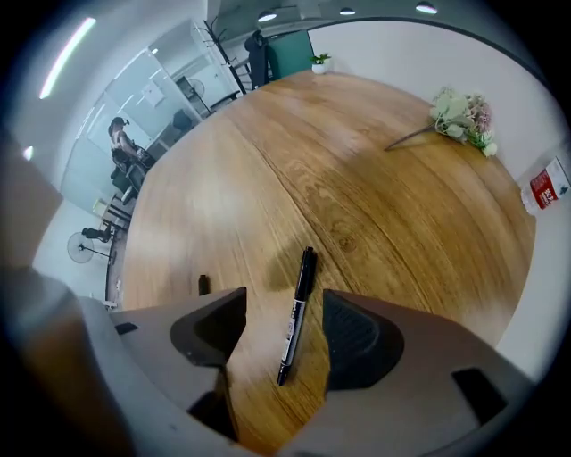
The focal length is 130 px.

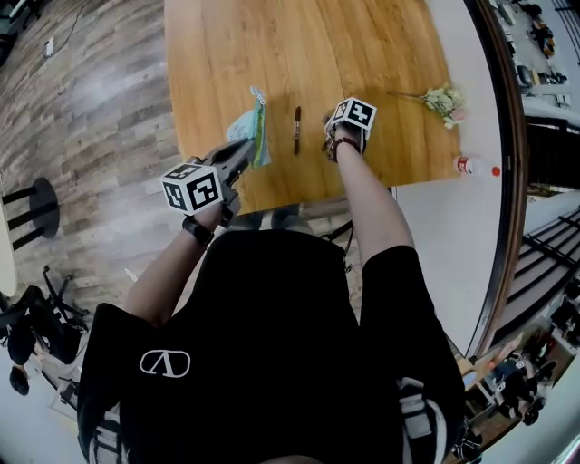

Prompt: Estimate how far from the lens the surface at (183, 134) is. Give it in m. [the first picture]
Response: Relative to the camera, the surface at (183, 134) sits at a depth of 1.991 metres.

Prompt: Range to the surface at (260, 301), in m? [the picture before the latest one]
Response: From where the picture was taken, the surface at (260, 301) is about 0.131 metres away.

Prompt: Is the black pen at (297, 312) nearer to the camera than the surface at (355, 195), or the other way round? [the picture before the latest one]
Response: Comparing the surface at (355, 195) and the black pen at (297, 312), the smaller distance from the camera belongs to the black pen at (297, 312).

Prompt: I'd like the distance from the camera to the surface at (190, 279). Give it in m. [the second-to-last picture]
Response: The distance between the lens and the surface at (190, 279) is 0.166 metres.

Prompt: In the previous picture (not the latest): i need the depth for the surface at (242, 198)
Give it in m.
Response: The surface at (242, 198) is at a depth of 0.191 metres.

